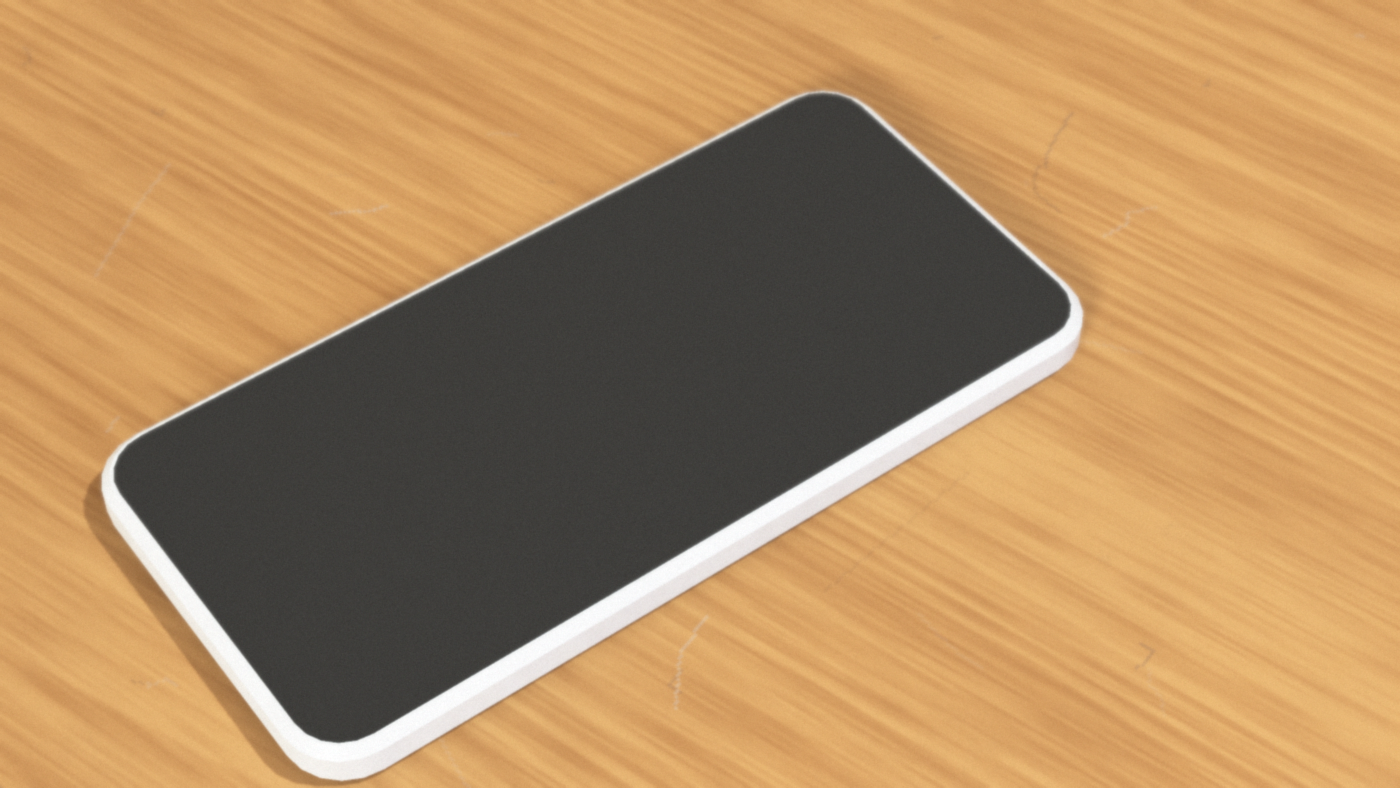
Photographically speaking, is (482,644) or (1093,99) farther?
(1093,99)

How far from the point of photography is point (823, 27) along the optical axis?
1.618 ft

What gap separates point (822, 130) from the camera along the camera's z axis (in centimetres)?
46.4

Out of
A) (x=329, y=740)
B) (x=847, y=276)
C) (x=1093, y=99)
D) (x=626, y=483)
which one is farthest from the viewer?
(x=1093, y=99)

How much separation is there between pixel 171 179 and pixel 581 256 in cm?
7.7

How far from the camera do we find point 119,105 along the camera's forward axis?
478mm

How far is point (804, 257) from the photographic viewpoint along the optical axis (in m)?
0.445

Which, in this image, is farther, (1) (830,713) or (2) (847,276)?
(2) (847,276)

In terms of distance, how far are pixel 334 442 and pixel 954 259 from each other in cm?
10.6

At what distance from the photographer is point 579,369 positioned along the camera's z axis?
1.406 feet

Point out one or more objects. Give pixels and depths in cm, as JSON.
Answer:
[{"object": "phone", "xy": [580, 427], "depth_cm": 42.1}]

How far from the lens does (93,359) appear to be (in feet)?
1.443

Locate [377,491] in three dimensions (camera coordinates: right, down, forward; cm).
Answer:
(-4.9, 1.5, 41.2)

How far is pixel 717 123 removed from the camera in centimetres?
47.7

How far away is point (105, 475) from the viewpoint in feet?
1.362

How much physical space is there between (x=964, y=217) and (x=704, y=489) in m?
0.073

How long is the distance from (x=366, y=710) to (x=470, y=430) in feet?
0.175

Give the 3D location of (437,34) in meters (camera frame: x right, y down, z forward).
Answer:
(-0.048, -0.065, 0.491)
